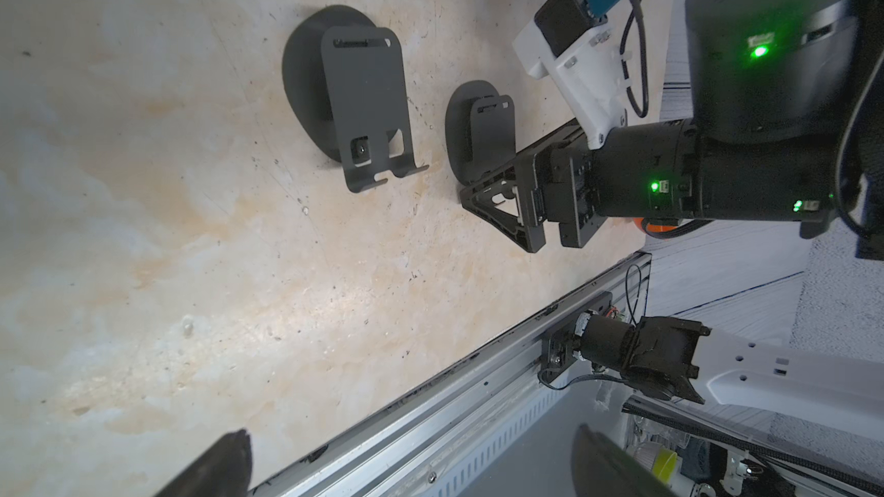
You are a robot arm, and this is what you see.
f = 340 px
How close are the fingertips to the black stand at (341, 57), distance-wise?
7.1 in
